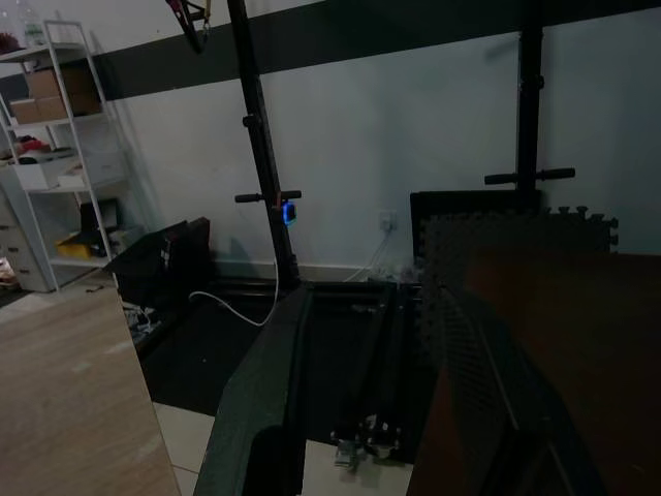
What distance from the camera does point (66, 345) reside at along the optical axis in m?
0.481

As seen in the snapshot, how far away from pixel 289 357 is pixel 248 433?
16mm

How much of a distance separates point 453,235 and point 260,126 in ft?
2.264

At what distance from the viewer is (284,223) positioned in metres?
1.378

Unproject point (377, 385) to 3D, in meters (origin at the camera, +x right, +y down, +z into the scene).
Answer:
(0.122, 0.388, 1.107)

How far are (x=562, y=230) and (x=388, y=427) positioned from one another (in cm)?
70.1

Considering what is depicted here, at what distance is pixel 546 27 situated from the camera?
116.7 cm

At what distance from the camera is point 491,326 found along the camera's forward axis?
0.084m

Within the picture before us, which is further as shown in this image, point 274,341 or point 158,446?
point 158,446

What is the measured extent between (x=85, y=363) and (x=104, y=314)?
106 mm

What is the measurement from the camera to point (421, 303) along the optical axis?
130.8 centimetres

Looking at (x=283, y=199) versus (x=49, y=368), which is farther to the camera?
(x=283, y=199)

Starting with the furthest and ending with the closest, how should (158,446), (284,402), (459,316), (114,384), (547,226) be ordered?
(547,226) → (114,384) → (158,446) → (459,316) → (284,402)

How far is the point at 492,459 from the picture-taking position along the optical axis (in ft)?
0.232

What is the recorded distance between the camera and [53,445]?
0.339 meters

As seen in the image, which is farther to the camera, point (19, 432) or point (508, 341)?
point (19, 432)

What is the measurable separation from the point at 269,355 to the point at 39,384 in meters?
0.459

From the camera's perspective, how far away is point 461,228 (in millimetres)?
1281

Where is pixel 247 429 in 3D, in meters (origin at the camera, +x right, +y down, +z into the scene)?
(-0.013, 0.030, 0.065)

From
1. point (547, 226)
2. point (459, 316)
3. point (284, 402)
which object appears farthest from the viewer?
point (547, 226)

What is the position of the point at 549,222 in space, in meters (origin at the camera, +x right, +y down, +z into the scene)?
(0.606, -0.047, 1.160)

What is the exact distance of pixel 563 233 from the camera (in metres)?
1.138

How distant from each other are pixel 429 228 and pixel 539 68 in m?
0.530
